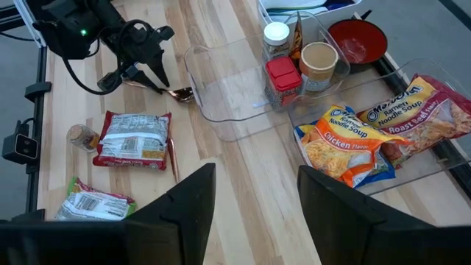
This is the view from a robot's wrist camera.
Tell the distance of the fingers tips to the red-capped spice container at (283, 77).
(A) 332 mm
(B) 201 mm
(A) 332 mm

